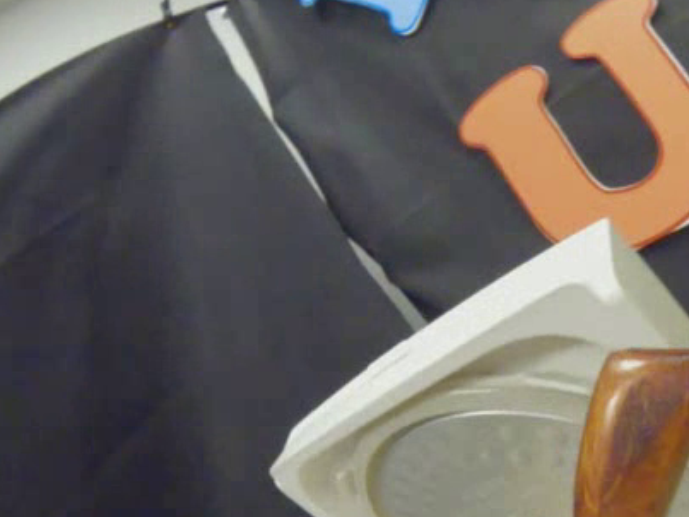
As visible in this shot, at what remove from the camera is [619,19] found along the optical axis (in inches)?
20.24

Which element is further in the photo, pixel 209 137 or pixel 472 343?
pixel 209 137

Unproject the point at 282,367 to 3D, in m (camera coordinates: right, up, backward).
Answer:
(-0.107, -0.190, -0.893)

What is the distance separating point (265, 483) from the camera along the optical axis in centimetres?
78.3

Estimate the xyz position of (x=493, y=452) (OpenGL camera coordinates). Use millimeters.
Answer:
(57, -89, -203)

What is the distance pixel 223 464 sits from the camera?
0.794 m

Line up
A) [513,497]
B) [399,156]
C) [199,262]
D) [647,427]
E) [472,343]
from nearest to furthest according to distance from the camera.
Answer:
[647,427], [472,343], [513,497], [399,156], [199,262]

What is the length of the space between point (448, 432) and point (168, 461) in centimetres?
71.2

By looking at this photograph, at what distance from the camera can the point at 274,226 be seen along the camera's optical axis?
2.953 feet

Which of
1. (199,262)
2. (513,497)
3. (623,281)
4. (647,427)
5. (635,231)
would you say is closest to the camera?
(647,427)

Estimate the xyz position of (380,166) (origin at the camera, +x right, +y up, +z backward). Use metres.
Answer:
(0.046, 0.154, -0.834)

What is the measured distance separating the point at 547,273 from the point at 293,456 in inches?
6.62

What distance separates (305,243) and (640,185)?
0.512 meters

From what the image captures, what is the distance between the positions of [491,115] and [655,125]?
0.712 ft

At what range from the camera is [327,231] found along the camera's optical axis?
0.885 metres

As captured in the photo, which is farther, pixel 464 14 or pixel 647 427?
pixel 464 14

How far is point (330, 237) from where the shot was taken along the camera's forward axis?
88.3 centimetres

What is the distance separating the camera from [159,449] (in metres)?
0.795

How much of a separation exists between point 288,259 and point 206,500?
429 millimetres

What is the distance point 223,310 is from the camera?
0.935m

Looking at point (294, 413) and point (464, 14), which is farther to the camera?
point (294, 413)

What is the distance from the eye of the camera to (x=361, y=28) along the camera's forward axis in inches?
32.42

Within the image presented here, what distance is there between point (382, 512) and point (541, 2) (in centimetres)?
64.0
